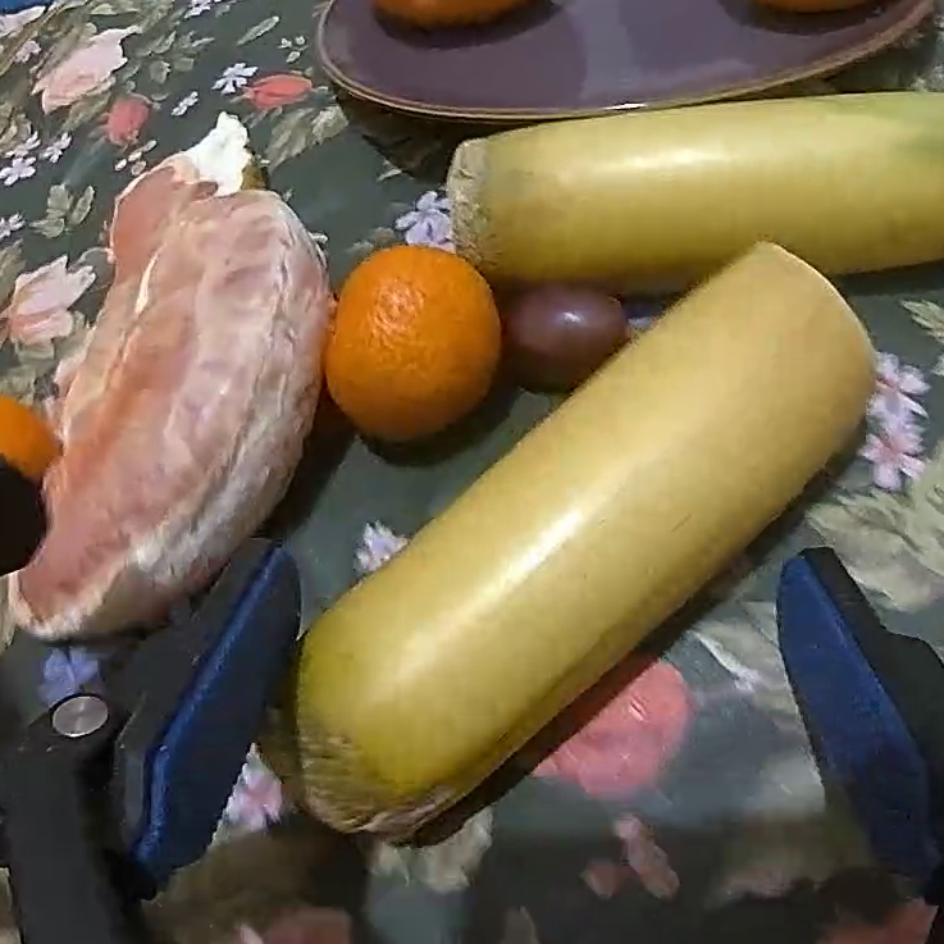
Pick the smaller orange located at (413, 354) as your reference: is the dark plate located at (633, 24) to the left or to the right in the frame?
right
Is the smaller orange located at (413, 354) narrow enough to fit in the gripper, which opens to 0.02 m?
no
From the camera's point of view, does the dark plate located at (633, 24) need to move closer or farther to get to the smaller orange located at (413, 354)?
closer
If the robot picked up the smaller orange located at (413, 354), which way would it have to carry it in the image to reach the dark plate located at (633, 24), down or up?
up
